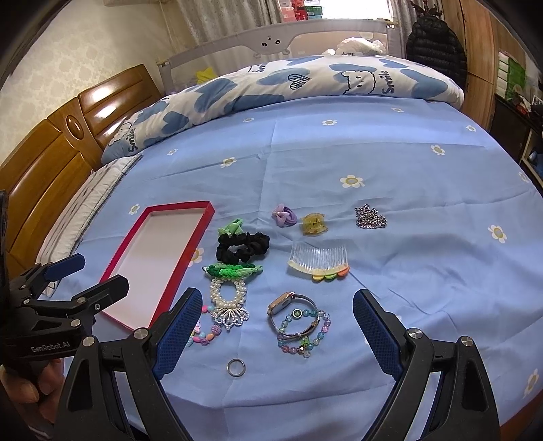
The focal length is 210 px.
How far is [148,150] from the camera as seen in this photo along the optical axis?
829 mm

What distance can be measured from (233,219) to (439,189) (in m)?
0.43

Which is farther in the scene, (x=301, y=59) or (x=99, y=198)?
(x=301, y=59)

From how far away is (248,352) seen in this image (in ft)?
0.74

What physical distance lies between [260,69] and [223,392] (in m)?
1.17

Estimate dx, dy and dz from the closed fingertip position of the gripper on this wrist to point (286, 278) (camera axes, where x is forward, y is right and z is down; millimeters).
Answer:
(159, 14, 27)

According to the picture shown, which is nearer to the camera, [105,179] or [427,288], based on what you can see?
[427,288]

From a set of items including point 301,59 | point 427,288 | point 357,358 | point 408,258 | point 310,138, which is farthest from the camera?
point 301,59

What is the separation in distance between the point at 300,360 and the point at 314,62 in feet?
3.65

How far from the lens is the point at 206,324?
0.854 ft

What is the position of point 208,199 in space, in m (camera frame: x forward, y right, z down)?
(0.451, -0.151, -0.075)

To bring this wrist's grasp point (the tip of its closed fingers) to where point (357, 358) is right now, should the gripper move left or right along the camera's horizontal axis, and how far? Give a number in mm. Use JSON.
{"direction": "right", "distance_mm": 89}

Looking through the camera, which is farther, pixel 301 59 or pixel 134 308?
pixel 301 59

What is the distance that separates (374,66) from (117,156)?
1352 millimetres

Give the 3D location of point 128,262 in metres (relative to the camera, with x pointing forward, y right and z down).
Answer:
(0.379, -0.328, 0.065)

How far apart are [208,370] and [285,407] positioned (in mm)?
107

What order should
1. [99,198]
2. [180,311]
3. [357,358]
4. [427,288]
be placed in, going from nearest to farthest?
[180,311]
[357,358]
[427,288]
[99,198]

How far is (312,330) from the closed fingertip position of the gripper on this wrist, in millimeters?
135

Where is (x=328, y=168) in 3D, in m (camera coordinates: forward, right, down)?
(0.432, 0.115, -0.140)

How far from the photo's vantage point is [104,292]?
0.11 meters

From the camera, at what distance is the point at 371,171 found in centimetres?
40.1

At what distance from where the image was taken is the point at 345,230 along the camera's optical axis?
325 millimetres

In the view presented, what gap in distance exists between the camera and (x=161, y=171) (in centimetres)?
62.3

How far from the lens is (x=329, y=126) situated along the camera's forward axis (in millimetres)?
566

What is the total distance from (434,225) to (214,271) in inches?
14.40

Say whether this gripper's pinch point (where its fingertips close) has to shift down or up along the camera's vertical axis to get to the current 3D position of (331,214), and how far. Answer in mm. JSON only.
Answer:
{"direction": "up", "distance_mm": 69}

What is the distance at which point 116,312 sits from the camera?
0.29 m
